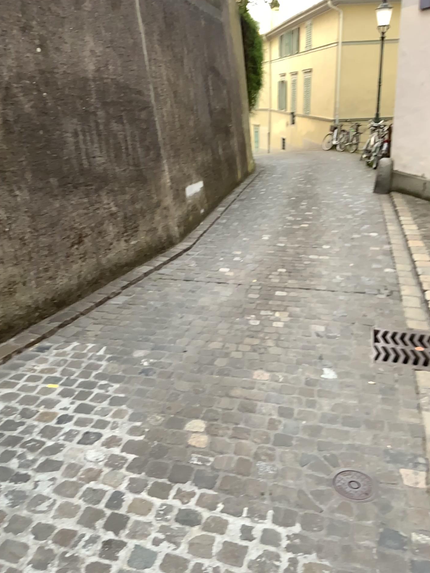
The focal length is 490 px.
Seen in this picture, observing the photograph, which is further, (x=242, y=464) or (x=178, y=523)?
(x=242, y=464)

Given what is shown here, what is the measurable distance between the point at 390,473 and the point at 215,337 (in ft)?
4.85

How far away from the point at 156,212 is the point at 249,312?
1.87m

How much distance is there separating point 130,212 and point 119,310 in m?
1.20

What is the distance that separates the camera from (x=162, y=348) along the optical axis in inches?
122

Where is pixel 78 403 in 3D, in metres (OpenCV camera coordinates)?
(-0.70, 0.60, 2.51)

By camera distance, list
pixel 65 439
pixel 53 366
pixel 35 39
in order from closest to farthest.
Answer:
pixel 65 439 → pixel 53 366 → pixel 35 39

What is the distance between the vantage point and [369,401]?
8.22ft

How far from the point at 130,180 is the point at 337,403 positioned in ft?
9.59

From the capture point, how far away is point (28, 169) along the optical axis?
3298 mm

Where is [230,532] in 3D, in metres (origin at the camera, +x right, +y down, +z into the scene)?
(0.06, 0.88, 1.75)

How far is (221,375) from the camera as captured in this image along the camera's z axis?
2.76 m

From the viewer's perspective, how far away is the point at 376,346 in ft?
10.1

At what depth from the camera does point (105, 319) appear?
355cm

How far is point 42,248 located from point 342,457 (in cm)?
243

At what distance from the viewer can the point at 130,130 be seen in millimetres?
4499

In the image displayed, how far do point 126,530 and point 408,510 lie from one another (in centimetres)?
105

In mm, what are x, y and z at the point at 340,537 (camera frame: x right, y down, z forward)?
(444, 889, 1729)

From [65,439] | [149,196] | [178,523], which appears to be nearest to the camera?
[178,523]

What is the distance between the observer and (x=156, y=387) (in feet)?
8.71

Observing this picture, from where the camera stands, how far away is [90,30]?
390 centimetres

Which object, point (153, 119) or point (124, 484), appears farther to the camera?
point (153, 119)

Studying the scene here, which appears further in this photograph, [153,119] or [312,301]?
[153,119]
